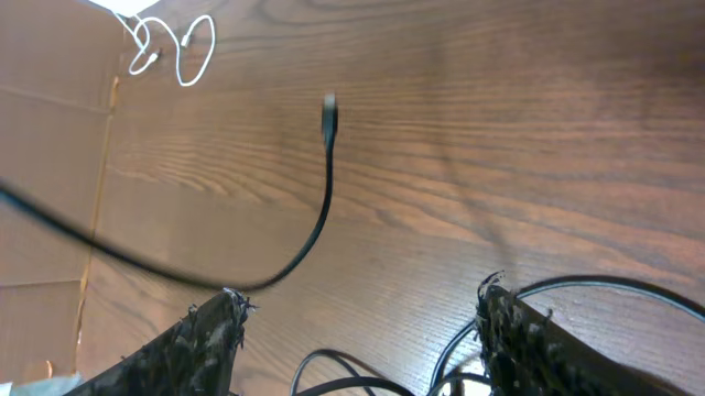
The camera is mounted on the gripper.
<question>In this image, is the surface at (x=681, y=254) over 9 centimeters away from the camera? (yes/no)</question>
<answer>Yes.</answer>
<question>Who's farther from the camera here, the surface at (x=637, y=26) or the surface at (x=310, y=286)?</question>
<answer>The surface at (x=310, y=286).</answer>
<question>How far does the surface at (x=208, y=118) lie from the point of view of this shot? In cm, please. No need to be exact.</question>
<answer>52 centimeters.</answer>
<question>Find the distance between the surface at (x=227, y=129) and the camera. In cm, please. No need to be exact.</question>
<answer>49 centimeters.</answer>
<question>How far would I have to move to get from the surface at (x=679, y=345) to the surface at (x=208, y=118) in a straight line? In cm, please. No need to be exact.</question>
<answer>54 centimeters.</answer>
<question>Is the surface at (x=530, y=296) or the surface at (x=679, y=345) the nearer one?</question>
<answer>The surface at (x=679, y=345).</answer>
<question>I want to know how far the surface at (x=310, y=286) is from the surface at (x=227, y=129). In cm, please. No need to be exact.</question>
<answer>26 centimeters.</answer>
